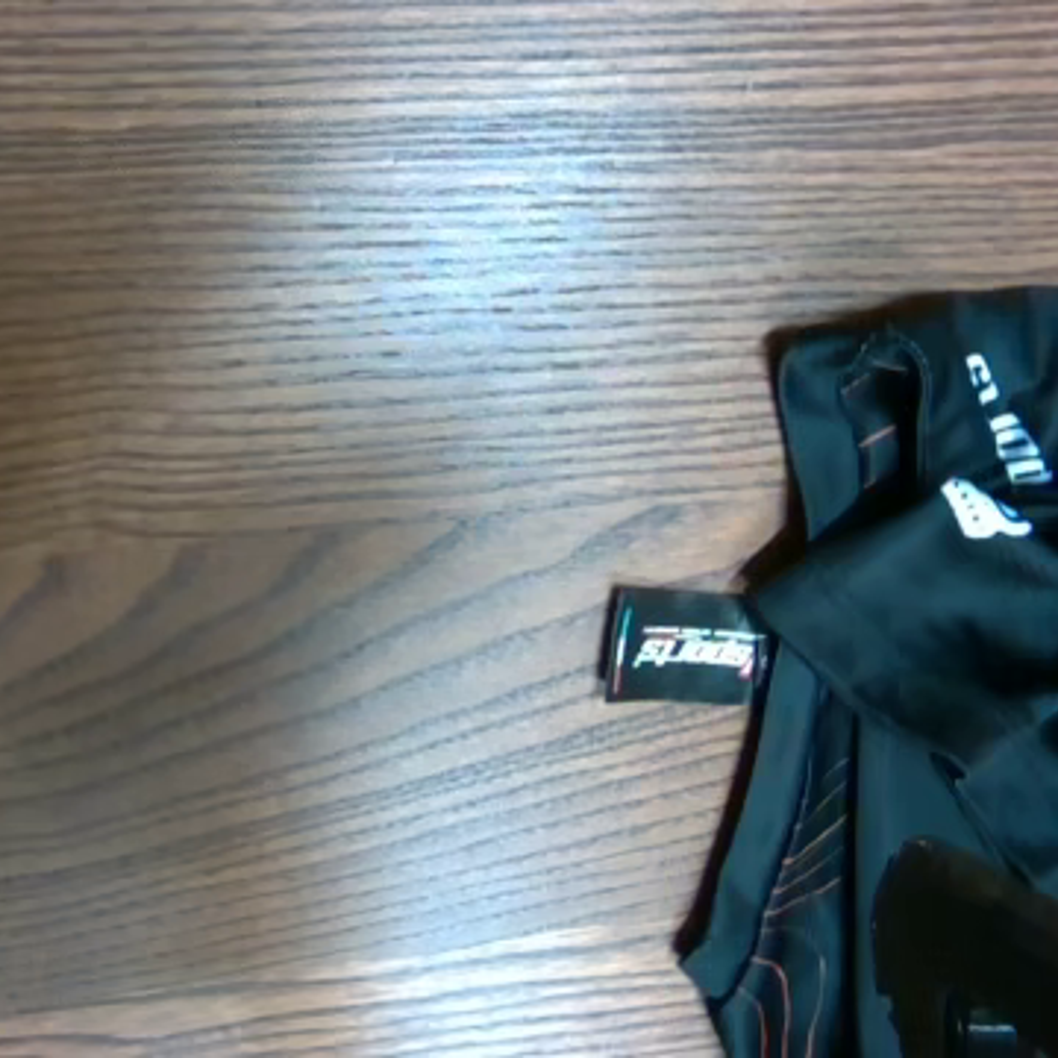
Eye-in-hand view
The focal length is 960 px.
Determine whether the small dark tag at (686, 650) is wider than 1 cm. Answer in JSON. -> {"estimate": true}
